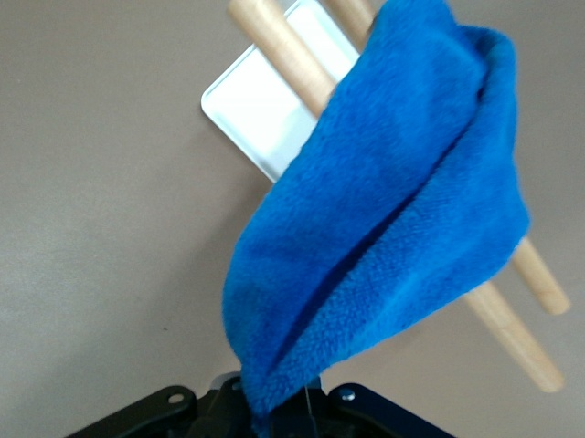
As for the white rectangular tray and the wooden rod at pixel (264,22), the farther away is the white rectangular tray.
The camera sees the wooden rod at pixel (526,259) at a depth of 20.0cm.
